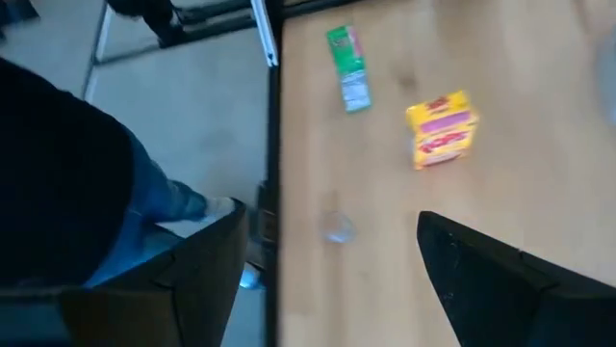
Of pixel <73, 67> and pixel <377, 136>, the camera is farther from pixel <73, 67>.
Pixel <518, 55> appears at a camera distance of 48 centimeters.
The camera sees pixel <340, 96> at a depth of 54 centimeters.
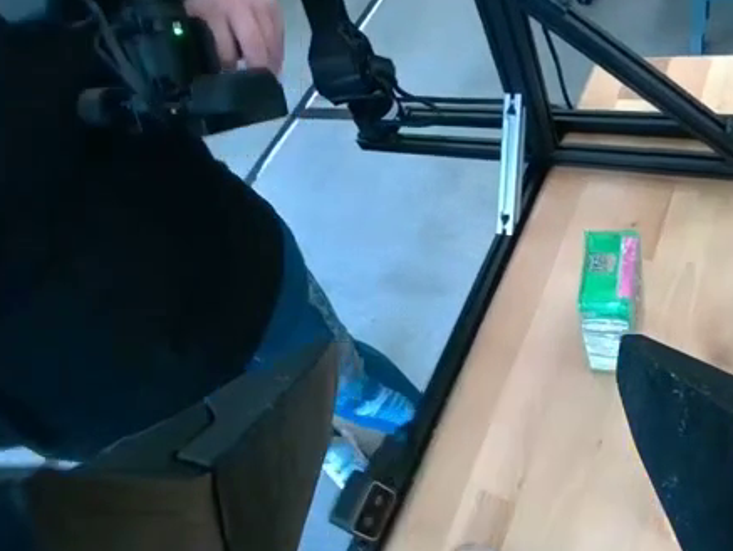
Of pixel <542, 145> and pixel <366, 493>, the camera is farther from pixel <542, 145>.
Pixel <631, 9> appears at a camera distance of 197 centimeters.
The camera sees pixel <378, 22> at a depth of 276 centimeters.
